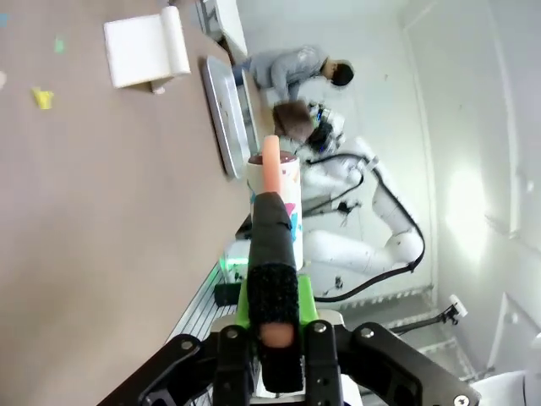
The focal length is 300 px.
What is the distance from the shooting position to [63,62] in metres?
0.250

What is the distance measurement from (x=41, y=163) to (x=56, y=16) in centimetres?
18.1

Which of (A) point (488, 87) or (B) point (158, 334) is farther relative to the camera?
(A) point (488, 87)

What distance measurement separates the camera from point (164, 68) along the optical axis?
1.252 ft

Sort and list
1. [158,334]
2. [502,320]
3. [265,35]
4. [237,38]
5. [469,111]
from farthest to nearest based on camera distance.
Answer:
[265,35]
[469,111]
[502,320]
[237,38]
[158,334]

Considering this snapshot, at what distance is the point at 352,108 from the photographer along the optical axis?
3.815 meters

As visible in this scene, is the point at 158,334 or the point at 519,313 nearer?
the point at 158,334

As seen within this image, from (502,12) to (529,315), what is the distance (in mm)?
2472

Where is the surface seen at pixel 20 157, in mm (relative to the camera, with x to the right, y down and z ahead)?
(-224, -53, 197)

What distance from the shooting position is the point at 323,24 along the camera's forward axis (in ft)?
11.573

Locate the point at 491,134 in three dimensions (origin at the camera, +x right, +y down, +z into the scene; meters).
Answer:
(1.943, -0.758, 2.211)

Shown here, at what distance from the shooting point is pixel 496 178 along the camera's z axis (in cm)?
225.8

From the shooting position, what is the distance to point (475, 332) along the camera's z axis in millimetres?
2795

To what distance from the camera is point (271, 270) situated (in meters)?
0.103

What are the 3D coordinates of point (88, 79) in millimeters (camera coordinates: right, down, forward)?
(-230, -170, 297)

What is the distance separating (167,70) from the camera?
384 millimetres

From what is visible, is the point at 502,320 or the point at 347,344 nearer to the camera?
the point at 347,344

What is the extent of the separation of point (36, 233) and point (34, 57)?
0.583 ft

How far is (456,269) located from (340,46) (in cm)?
325.2

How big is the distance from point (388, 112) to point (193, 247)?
3.877 meters

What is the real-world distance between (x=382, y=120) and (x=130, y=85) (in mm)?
3921

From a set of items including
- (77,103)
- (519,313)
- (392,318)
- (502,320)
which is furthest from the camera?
(392,318)

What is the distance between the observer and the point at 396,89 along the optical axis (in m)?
3.621
